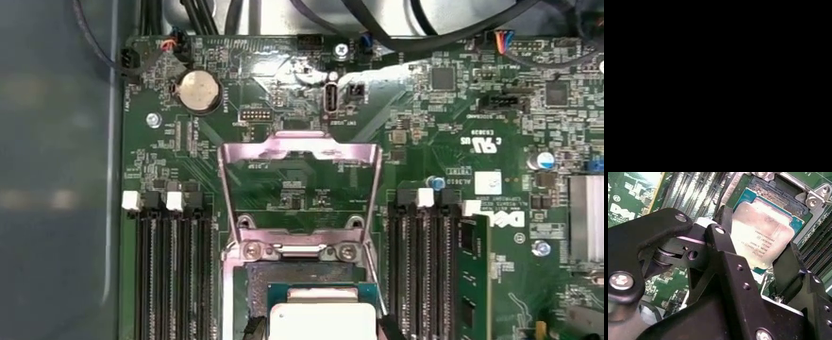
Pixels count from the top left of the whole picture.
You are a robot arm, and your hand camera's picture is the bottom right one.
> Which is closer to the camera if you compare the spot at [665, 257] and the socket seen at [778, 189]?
The spot at [665, 257]
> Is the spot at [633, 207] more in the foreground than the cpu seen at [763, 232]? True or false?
False
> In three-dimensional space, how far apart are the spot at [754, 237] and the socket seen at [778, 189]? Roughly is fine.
2 in
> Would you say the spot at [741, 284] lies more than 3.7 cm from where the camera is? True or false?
True
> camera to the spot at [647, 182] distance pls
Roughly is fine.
7 in
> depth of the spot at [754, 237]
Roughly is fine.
6 in
